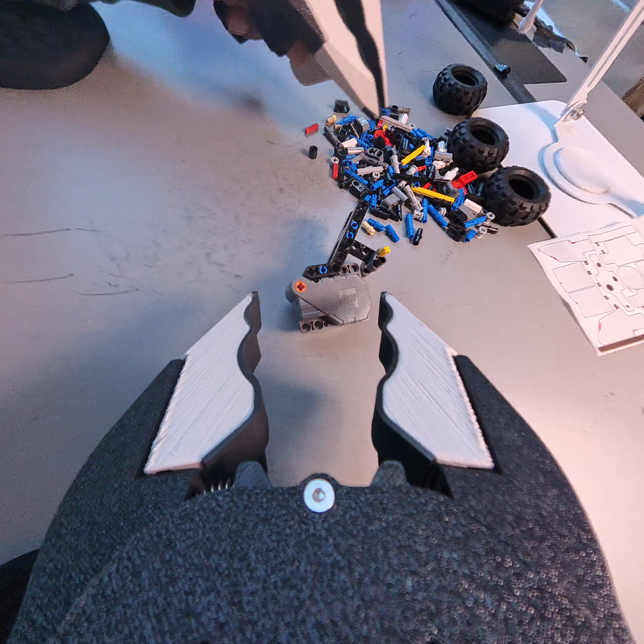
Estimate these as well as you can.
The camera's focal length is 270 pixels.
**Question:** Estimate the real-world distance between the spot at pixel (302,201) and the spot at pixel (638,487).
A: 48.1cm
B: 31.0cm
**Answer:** B

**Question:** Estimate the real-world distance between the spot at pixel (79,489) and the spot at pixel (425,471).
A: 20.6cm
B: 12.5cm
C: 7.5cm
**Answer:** C

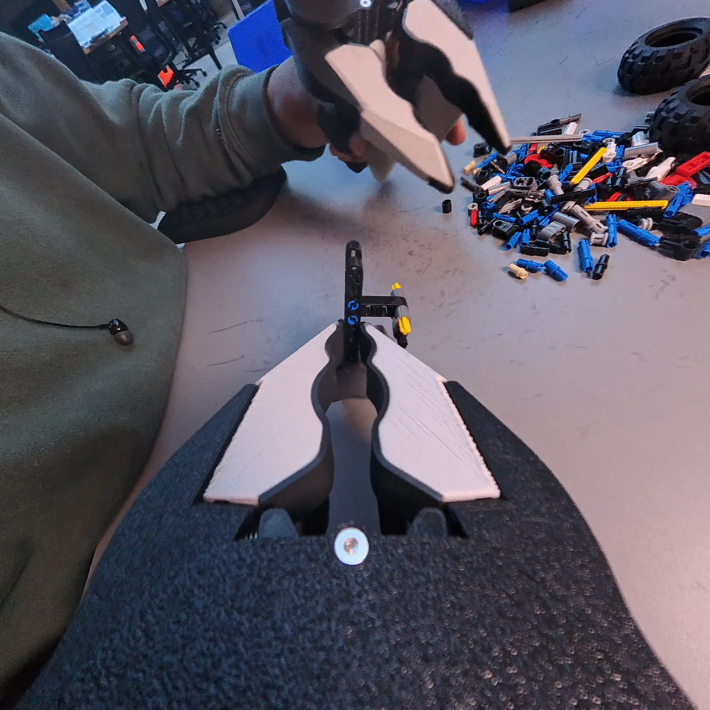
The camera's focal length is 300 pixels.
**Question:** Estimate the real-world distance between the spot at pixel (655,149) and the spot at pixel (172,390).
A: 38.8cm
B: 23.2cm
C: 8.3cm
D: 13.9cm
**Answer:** A

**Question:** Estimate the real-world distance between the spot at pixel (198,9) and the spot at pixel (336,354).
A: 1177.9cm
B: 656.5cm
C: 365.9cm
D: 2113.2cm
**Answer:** B

